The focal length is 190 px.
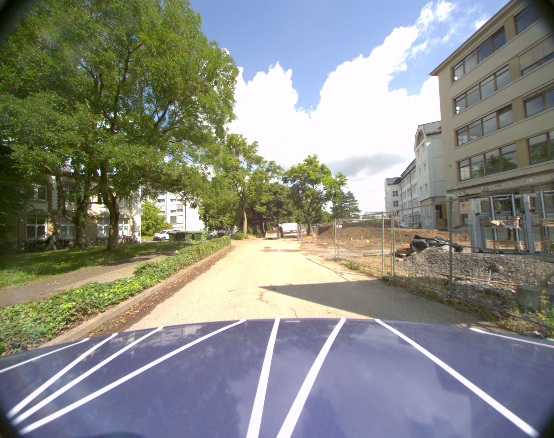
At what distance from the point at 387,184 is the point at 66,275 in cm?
9148

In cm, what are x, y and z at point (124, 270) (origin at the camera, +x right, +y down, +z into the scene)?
(-601, 194, 764)

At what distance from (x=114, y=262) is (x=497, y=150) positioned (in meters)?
33.2

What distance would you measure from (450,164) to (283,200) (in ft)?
79.7

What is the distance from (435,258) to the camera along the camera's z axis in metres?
7.30

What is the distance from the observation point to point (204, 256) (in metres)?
9.49

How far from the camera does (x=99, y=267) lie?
8.41m

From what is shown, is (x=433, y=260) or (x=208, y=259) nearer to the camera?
(x=433, y=260)

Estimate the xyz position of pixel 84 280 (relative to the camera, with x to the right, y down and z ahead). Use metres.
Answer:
(-6.27, 1.92, 6.29)

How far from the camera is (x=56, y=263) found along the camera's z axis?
927 centimetres

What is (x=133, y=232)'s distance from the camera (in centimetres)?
2519

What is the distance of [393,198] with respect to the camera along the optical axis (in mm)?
75411

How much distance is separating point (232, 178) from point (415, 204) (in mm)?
56952

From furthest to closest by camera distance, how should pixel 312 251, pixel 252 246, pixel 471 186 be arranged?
pixel 471 186 > pixel 252 246 > pixel 312 251

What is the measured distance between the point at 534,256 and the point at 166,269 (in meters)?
12.1

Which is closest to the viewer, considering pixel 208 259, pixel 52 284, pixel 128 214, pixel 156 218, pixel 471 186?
pixel 52 284

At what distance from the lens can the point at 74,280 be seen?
637cm

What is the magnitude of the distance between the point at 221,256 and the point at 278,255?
3.50 metres

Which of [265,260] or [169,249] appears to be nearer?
[265,260]

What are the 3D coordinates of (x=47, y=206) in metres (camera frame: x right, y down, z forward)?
(-21.72, -1.40, 18.31)

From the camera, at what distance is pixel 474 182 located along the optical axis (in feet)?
69.6

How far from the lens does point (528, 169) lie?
17.0 metres

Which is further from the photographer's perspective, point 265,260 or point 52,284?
point 265,260
